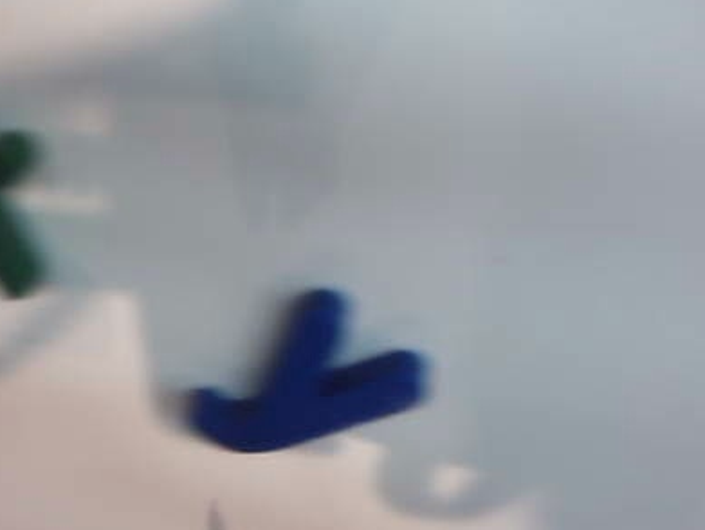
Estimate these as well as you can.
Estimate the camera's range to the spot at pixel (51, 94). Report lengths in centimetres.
About 10.1 cm

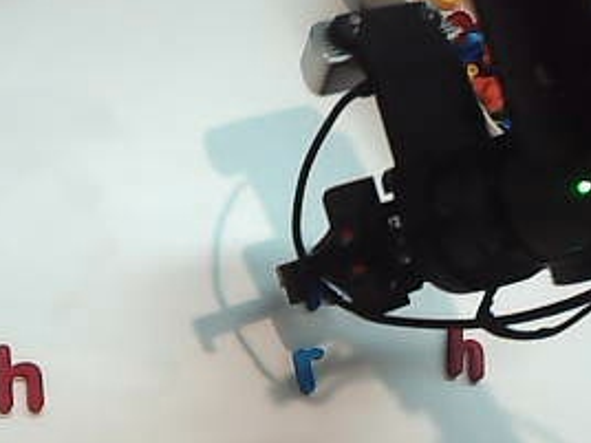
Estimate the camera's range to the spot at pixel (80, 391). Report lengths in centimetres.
About 46.3 cm

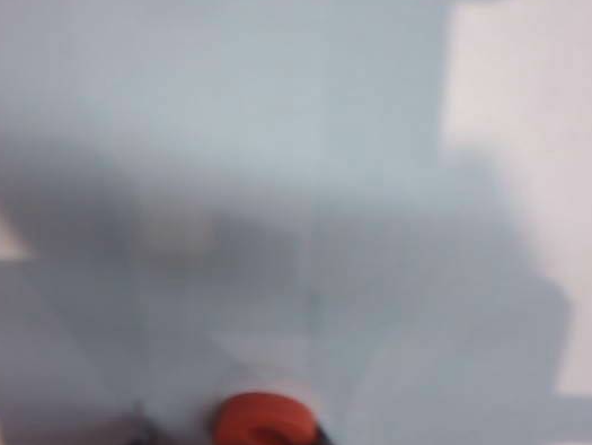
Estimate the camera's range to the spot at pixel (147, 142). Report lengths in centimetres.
About 7.4 cm

